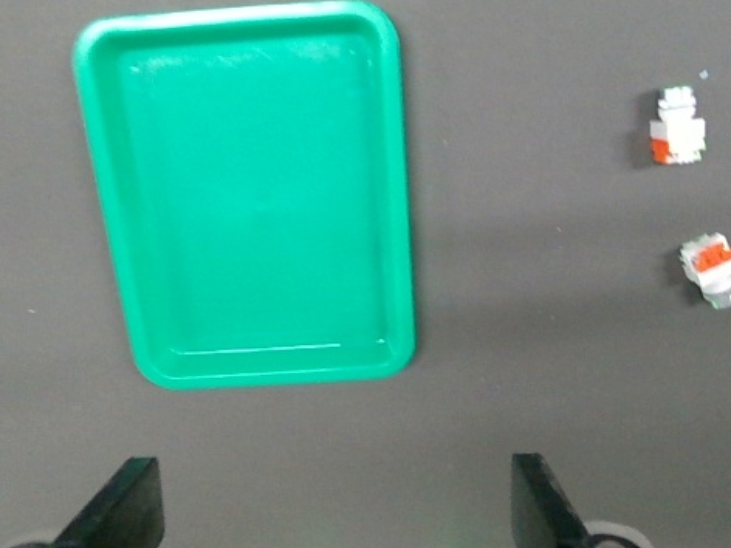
**Could you check which is nearer to the camera, the surface at [417, 78] or the surface at [367, 390]?**
The surface at [417, 78] is closer to the camera.

**What depth does the camera see the green tray at [248, 192] at in inches?**
Its depth is about 21.4 inches.

**distance from camera to the surface at [508, 293] in inches?**
The depth is 22.4 inches.

**How far into the scene is the surface at [445, 30], counting from the camera in inches?**
19.6 inches from the camera.

